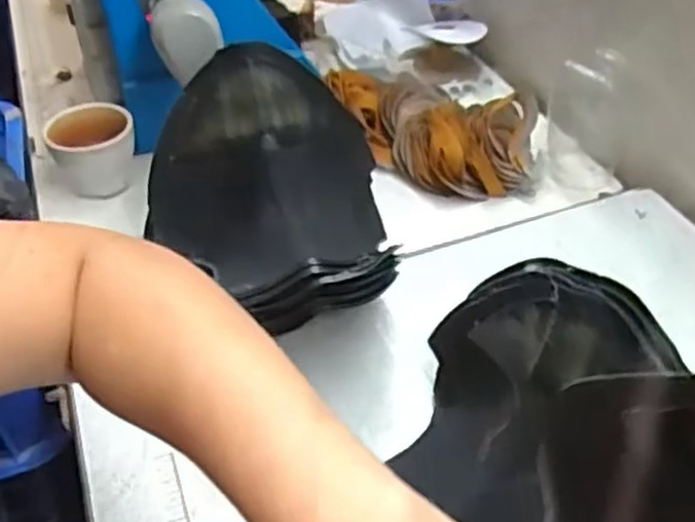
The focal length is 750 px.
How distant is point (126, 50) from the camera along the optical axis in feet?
2.40

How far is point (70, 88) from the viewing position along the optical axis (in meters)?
0.89

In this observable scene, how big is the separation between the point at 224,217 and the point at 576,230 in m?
0.33

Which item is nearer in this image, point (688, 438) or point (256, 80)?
point (688, 438)

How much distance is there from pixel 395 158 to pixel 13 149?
16.38 inches

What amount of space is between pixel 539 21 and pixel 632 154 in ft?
0.62

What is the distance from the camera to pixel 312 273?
0.47m

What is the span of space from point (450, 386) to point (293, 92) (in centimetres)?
23.9

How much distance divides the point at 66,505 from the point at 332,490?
548mm

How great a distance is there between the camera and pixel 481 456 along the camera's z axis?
0.46m

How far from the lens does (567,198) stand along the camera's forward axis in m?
0.72

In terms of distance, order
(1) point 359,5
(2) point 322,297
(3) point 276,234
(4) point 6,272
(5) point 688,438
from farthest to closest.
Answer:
(1) point 359,5, (3) point 276,234, (2) point 322,297, (4) point 6,272, (5) point 688,438

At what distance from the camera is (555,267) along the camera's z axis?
17.05 inches

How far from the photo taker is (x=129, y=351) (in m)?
0.31

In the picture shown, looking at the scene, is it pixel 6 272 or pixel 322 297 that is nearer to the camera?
pixel 6 272

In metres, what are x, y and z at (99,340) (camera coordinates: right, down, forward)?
(-0.106, 0.034, 0.326)

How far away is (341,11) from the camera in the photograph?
97.0 cm

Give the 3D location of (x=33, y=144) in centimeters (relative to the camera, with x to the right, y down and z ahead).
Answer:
(-33.6, -12.5, 81.0)

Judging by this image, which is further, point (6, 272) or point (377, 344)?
point (377, 344)

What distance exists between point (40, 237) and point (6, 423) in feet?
1.18

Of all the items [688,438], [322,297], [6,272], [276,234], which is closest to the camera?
[688,438]

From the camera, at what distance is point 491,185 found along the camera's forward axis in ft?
2.39

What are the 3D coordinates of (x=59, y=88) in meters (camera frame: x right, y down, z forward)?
(-0.342, -0.204, 0.894)
